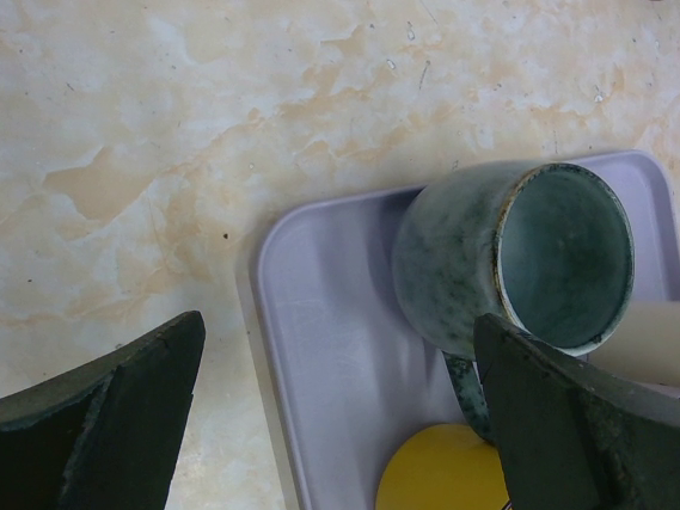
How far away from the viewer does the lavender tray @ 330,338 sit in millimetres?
about 239 millimetres
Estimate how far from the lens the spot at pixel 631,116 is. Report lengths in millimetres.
about 343 millimetres
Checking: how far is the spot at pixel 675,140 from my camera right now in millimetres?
about 361 millimetres
